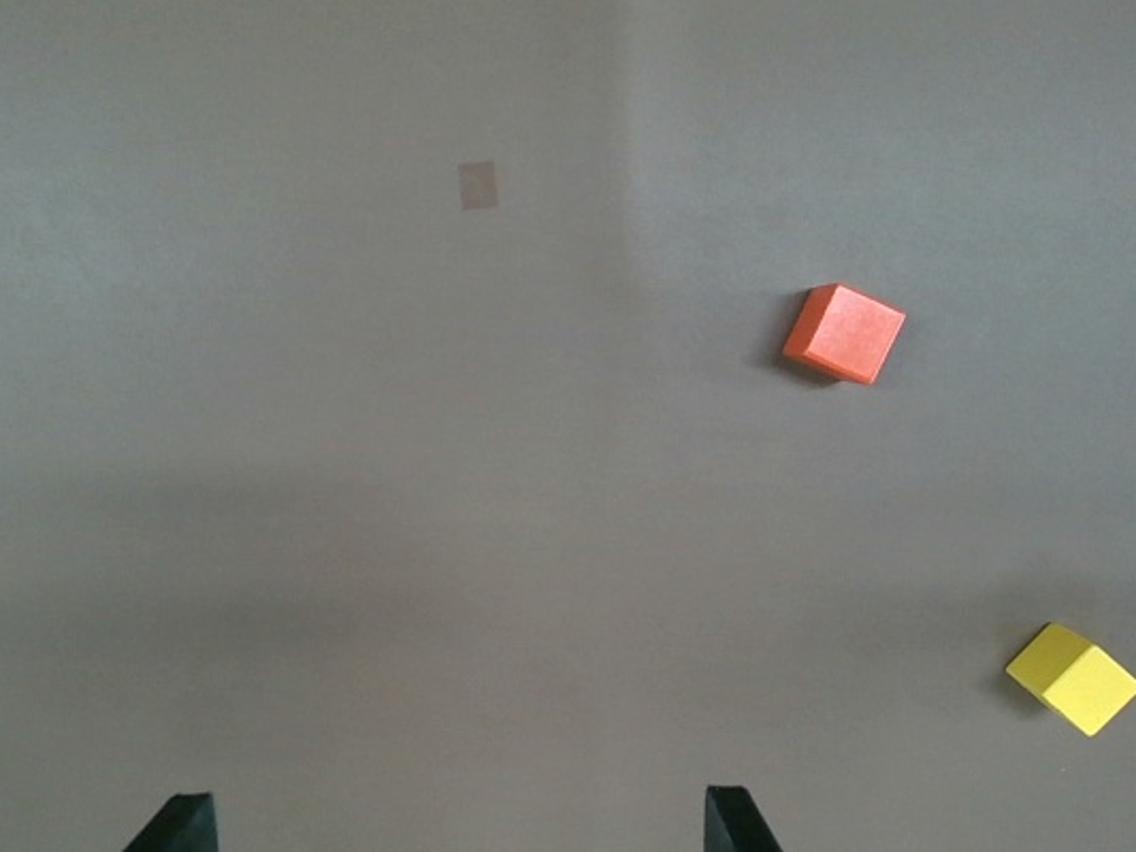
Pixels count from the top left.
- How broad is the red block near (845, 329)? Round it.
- 0.06 m
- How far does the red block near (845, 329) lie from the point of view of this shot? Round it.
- 0.52 m
